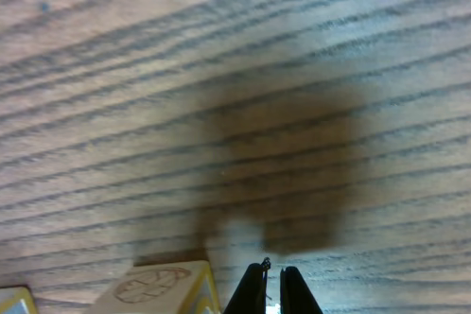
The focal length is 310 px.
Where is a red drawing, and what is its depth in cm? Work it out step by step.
Position in the image: (150, 283)
Edge pixels: (113, 293), (190, 275)
Apparent size = √((190 − 113)² + (293 − 275)²) = 79 px
True size ≈ 2.4 cm
Depth = focal length × true size ÷ apparent size = 310 × 2.4 ÷ 79 = 9.4 cm
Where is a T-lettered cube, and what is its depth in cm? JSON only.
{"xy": [159, 305], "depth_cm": 8.9}
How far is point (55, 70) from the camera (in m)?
0.101
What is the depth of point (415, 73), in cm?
9.3
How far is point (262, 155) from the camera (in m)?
0.102
